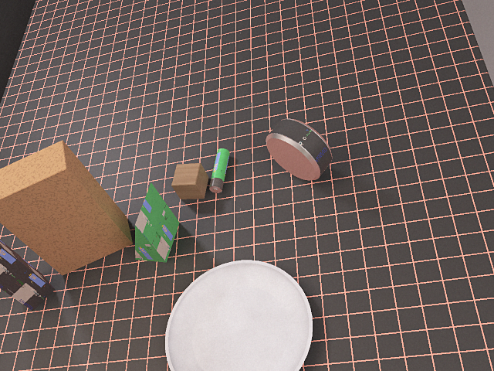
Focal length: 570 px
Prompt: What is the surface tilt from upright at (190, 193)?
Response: 0 degrees.

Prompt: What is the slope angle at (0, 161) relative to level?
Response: 0 degrees.

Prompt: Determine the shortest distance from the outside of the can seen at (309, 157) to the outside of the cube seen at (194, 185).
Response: 0.096 meters.

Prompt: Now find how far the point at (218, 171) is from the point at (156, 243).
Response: 0.138 meters.

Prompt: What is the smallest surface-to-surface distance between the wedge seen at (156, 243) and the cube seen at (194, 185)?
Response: 0.037 meters.

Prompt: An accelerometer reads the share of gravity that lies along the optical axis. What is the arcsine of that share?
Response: 51 degrees.

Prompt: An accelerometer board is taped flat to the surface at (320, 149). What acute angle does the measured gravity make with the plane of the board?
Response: 27 degrees.

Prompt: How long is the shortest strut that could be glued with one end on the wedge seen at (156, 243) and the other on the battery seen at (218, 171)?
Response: 0.060 meters.

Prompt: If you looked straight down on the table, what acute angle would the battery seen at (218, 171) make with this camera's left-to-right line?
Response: 81 degrees.

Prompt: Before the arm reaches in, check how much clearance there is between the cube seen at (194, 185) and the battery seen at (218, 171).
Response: 0.009 meters.

